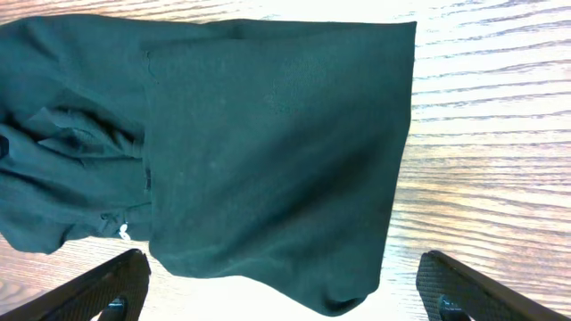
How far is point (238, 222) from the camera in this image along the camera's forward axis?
0.749 feet

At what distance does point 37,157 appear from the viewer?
0.26m

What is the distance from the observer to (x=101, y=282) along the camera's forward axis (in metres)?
0.07

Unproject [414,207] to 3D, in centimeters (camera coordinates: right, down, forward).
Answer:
(9.6, 3.5, 21.1)

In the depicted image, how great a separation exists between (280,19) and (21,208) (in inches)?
12.03

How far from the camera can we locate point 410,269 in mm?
224

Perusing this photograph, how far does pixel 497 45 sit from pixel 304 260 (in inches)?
7.57

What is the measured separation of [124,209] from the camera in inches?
10.26

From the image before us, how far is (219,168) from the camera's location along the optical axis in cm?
22.6

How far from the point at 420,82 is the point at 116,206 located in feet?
0.87

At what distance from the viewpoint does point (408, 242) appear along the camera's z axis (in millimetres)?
219

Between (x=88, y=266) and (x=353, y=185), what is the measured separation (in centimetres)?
30.7

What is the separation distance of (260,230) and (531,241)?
19.0 centimetres

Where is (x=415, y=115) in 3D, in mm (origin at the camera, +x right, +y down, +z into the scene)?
(90, -30, 195)

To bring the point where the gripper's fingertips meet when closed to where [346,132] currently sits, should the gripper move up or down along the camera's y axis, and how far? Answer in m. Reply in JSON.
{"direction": "up", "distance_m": 0.054}

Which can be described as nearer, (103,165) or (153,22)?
(153,22)

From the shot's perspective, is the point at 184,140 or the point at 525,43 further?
the point at 184,140

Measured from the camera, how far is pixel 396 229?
21.9 centimetres

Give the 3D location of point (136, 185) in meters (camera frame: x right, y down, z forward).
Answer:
(-0.125, 0.022, 0.248)

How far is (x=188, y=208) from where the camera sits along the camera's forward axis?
0.780ft

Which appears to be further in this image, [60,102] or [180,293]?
[180,293]

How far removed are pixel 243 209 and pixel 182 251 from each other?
0.234 ft

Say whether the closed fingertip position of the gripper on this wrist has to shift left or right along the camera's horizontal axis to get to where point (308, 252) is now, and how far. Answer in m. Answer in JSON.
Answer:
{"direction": "right", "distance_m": 0.020}

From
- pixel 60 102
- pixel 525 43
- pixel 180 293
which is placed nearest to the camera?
pixel 525 43

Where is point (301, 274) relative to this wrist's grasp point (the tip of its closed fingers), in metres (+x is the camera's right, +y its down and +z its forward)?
(0.015, 0.056, 0.133)

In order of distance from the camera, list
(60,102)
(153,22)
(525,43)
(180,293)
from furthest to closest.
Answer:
(180,293) → (60,102) → (153,22) → (525,43)

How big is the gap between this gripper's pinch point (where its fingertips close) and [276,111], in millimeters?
129
